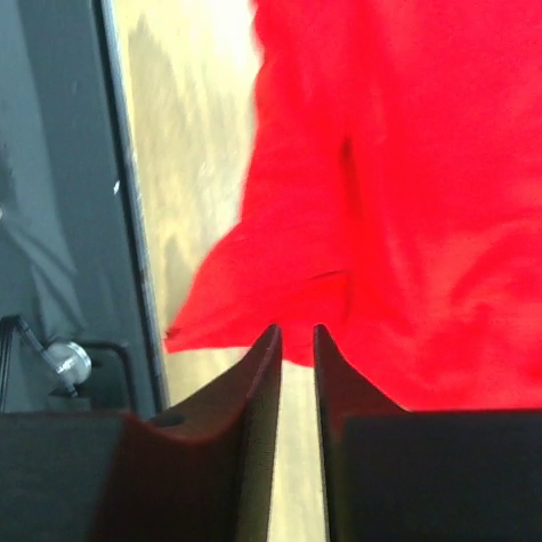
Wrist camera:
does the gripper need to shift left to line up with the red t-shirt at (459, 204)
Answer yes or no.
no
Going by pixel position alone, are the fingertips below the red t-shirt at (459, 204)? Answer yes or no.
yes
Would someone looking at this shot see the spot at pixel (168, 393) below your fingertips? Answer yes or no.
yes
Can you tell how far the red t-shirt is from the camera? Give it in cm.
21.8 cm
